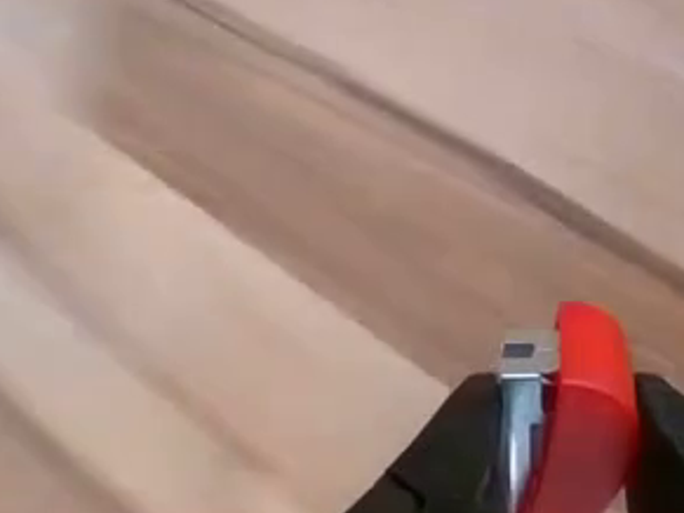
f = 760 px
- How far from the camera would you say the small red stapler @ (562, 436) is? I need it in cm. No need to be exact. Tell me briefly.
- The depth of the small red stapler @ (562, 436) is 9 centimeters.
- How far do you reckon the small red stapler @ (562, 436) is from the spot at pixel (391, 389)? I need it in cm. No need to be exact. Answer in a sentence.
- In the real scene, the small red stapler @ (562, 436) and the spot at pixel (391, 389) are separated by 7 centimeters, point to point.
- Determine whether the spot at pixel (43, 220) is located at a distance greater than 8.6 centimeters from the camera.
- Yes
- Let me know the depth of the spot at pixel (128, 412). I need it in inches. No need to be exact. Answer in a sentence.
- Looking through the camera, the spot at pixel (128, 412) is about 8 inches away.
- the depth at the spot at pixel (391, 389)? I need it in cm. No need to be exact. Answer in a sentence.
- The distance between the lens and the spot at pixel (391, 389) is 15 centimeters.
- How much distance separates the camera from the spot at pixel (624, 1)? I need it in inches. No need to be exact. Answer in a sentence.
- The camera sees the spot at pixel (624, 1) at a depth of 4 inches.
